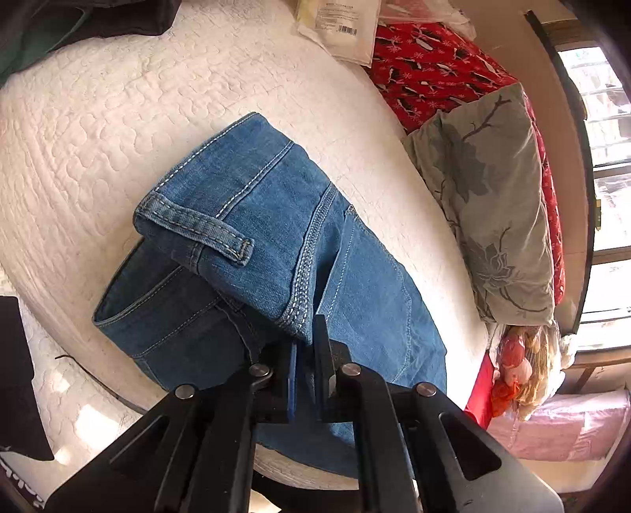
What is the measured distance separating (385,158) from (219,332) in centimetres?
33.3

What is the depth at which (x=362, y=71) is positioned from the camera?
1.188ft

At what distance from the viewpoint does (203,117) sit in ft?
0.605

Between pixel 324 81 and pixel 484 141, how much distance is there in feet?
0.924

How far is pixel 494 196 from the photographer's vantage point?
1.125ft

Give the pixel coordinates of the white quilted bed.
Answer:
[98,130]

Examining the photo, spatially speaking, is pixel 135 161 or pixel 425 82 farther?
pixel 425 82

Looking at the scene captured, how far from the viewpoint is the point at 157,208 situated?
0.092 metres

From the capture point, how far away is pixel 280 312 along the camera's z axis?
101 millimetres

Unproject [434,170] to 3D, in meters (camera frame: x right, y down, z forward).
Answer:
(0.248, -0.169, 0.396)

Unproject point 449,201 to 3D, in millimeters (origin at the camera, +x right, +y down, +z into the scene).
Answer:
(307, -120, 438)

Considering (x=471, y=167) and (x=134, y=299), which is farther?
(x=471, y=167)

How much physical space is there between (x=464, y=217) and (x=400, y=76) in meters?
0.326

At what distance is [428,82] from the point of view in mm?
340

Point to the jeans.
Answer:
(252, 252)

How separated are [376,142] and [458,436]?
37.5 cm

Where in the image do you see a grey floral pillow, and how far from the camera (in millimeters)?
[492,205], 359 millimeters

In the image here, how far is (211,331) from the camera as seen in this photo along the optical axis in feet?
0.522

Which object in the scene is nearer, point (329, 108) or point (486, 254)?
point (329, 108)

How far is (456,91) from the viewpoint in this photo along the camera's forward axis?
0.320m
